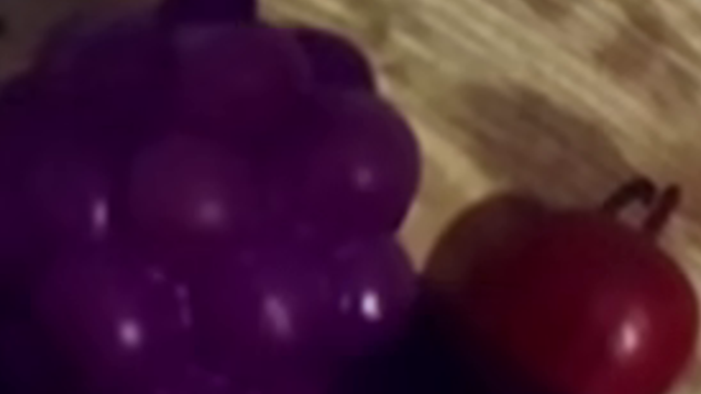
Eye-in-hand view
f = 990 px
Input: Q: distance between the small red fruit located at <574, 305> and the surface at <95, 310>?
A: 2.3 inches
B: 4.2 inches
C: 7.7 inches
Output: B: 4.2 inches
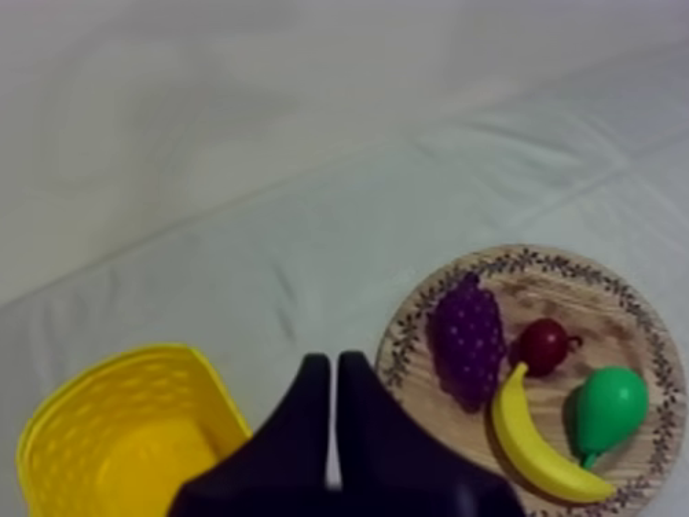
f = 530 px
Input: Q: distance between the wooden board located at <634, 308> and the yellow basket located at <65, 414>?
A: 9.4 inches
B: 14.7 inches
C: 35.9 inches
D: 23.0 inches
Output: D: 23.0 inches
